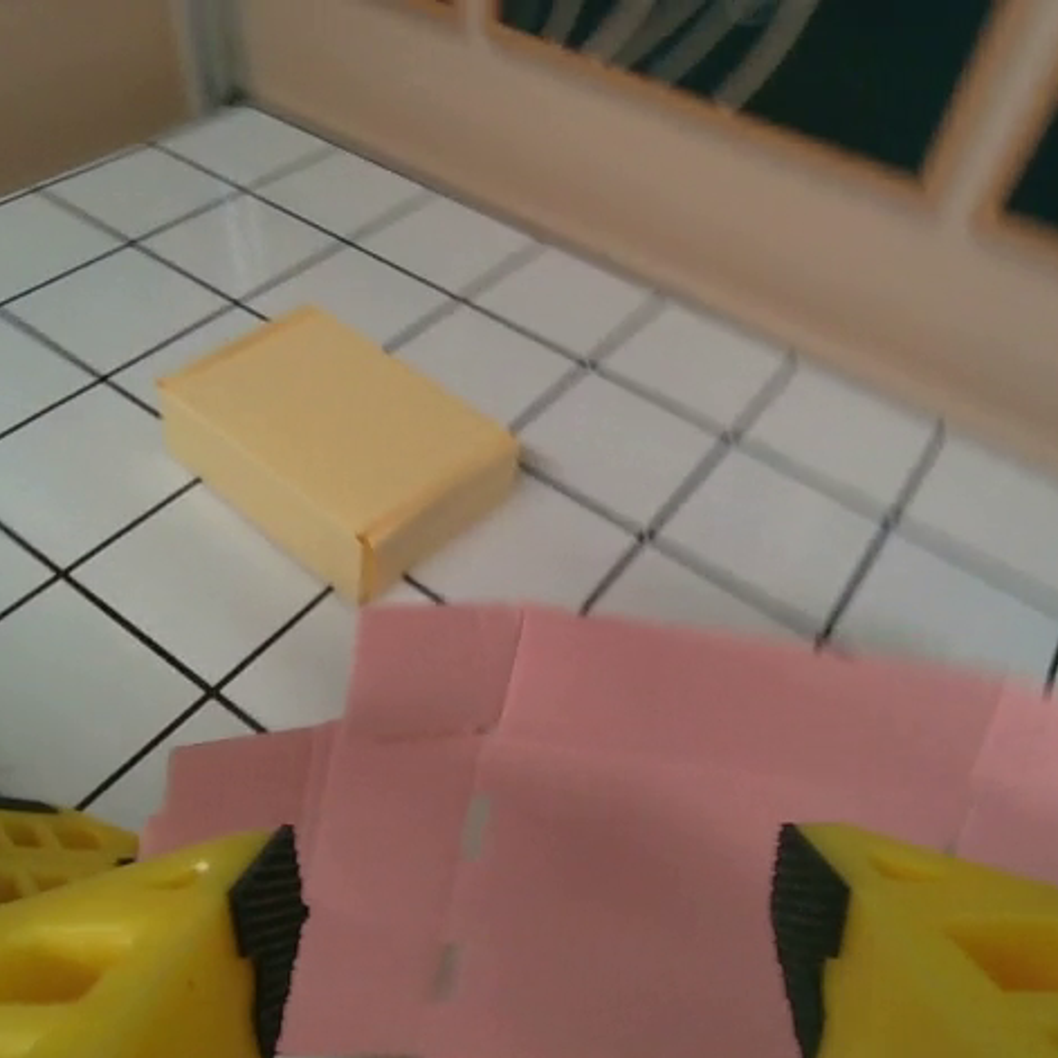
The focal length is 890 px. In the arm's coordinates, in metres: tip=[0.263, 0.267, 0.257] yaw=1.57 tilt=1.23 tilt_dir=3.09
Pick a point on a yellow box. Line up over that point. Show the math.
Yellow box: pixel (333, 448)
Spot straight below the gripper: below the picture
Offset right in the picture ≈ -0.066 m
Offset up in the picture ≈ 0.285 m
Picture right, in the arm's axes = (cos(yaw), sin(yaw)) = (cos(1.57), sin(1.57)) = (0.001, 1.000)
Picture up, in the arm's axes = (-sin(yaw), cos(yaw)) = (-1.000, 0.001)
Move = offset right * picture right + offset up * picture up = -0.066 * (0.001, 1.000) + 0.285 * (-1.000, 0.001) = (-0.285, -0.066) m
Goal = tip + move = (0.263, 0.267) + (-0.285, -0.066) = (-0.022, 0.201) m
Length of the move = sqrt((-0.285)^2 + (-0.066)^2) = 0.293 m
Lined up already (within 0.02 m)? 0.293 >= 0.02, so no
